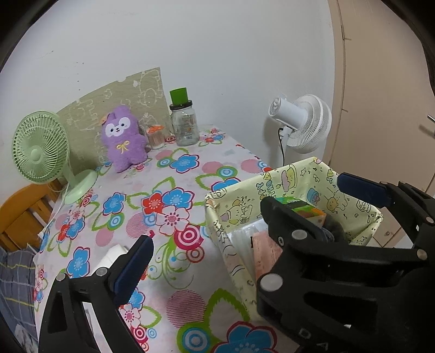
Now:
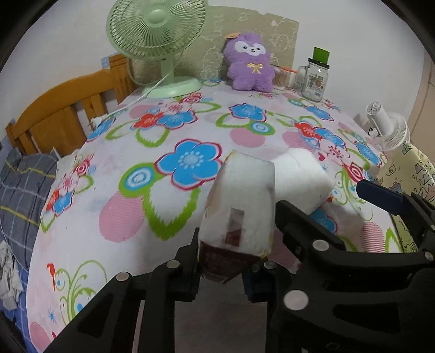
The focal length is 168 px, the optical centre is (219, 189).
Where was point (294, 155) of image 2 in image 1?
[109, 255]
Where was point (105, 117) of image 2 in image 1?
[45, 229]
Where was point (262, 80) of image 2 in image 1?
[132, 155]
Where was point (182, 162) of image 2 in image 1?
[75, 266]
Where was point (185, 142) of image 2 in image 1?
[77, 250]
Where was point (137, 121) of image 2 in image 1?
[59, 233]
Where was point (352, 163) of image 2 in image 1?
[187, 225]
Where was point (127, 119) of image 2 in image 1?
[55, 231]
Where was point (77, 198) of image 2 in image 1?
[44, 292]
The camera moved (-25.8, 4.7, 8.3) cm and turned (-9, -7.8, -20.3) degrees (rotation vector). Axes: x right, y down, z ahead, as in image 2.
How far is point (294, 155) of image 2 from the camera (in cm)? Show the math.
Same point in image 1: (109, 255)
Lens distortion: too large to triangulate
Estimated depth ≈ 17.2 cm
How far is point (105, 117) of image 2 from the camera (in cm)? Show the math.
Same point in image 1: (45, 229)
Lens distortion: too large to triangulate
Estimated depth ≈ 28.9 cm
